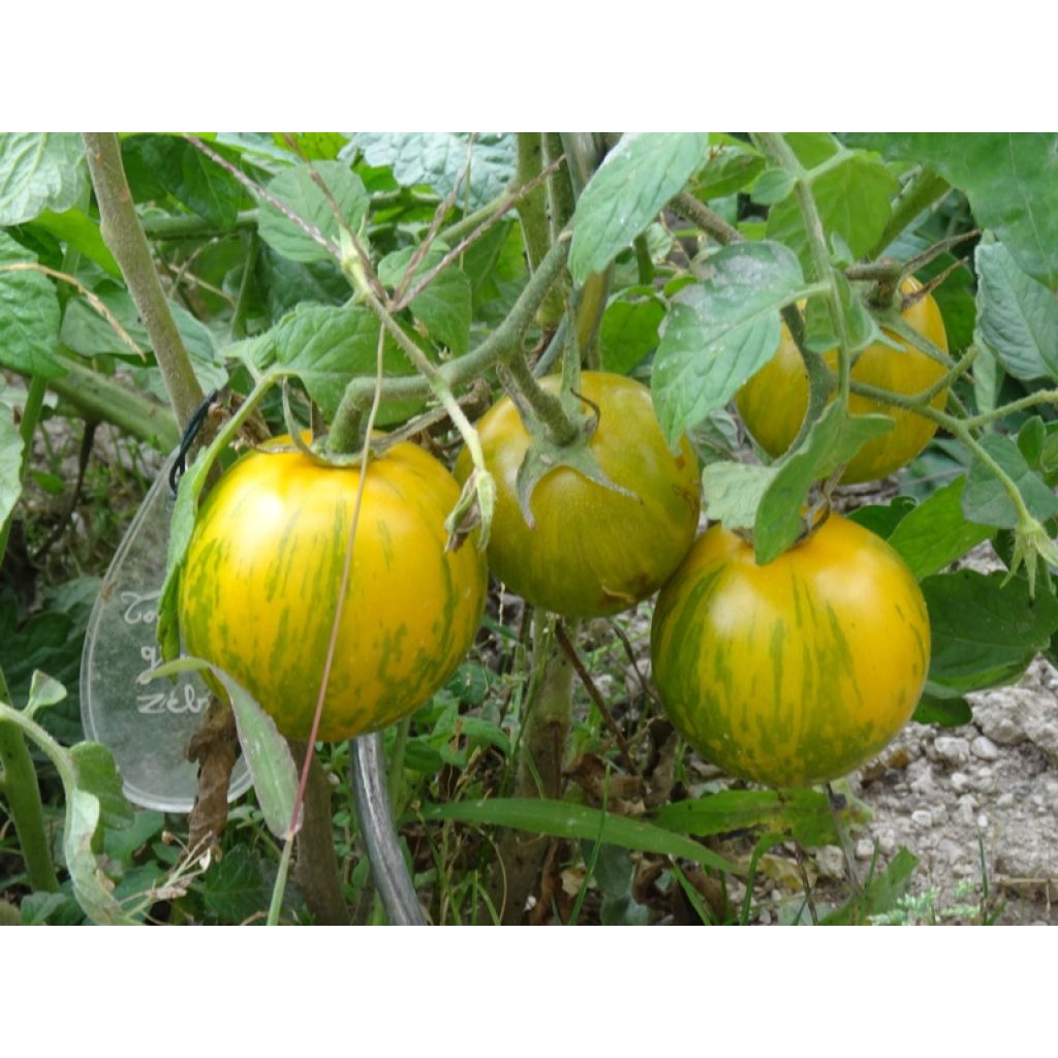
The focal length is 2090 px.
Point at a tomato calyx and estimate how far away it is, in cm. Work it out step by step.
Pixel: (562, 456)
Edges: (518, 499), (601, 413)
Span in the image = √((601 - 518)² + (499 - 413)²) = 120 px
Physical span ≈ 2.7 cm
Depth = focal length × physical span / span in the image = 2090 × 2.7 / 120 = 47.0 cm
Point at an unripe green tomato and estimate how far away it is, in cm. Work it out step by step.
Pixel: (790, 654)
Edges: (655, 677), (928, 628)
Span in the image = √((928 - 655)² + (677 - 628)²) = 277 px
Physical span ≈ 6.3 cm
Depth = focal length × physical span / span in the image = 2090 × 6.3 / 277 = 47.5 cm
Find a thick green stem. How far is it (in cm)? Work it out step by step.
Pixel: (141, 270)
Edges: (92, 132), (189, 421)
Span in the image = √((189 - 92)² + (421 - 132)²) = 305 px
Physical span ≈ 7.3 cm
Depth = focal length × physical span / span in the image = 2090 × 7.3 / 305 = 50.0 cm
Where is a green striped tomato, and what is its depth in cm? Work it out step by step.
Pixel: (301, 578)
Edges: (186, 561), (480, 614)
Span in the image = √((480 - 186)² + (614 - 561)²) = 299 px
Physical span ≈ 6.5 cm
Depth = focal length × physical span / span in the image = 2090 × 6.5 / 299 = 45.4 cm
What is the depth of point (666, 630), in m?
0.49
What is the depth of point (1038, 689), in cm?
74.1
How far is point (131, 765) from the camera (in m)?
0.54
